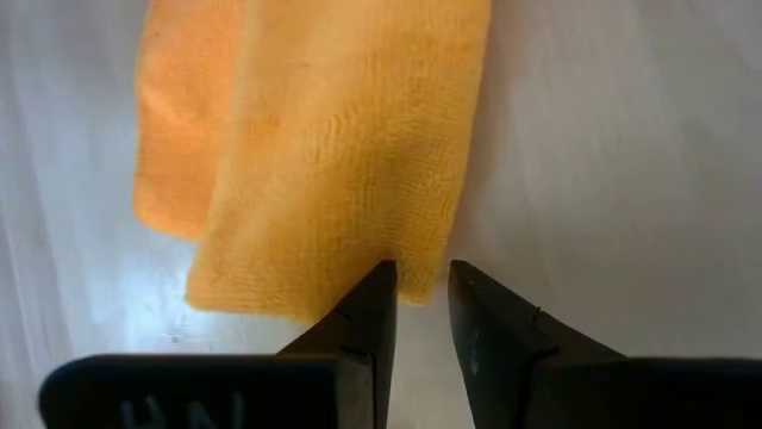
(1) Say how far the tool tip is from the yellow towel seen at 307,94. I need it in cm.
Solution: Roughly 6.6 centimetres
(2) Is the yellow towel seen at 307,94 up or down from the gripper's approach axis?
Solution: Up
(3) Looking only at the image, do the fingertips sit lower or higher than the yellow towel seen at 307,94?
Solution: Lower
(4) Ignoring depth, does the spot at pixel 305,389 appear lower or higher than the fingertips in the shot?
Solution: Lower
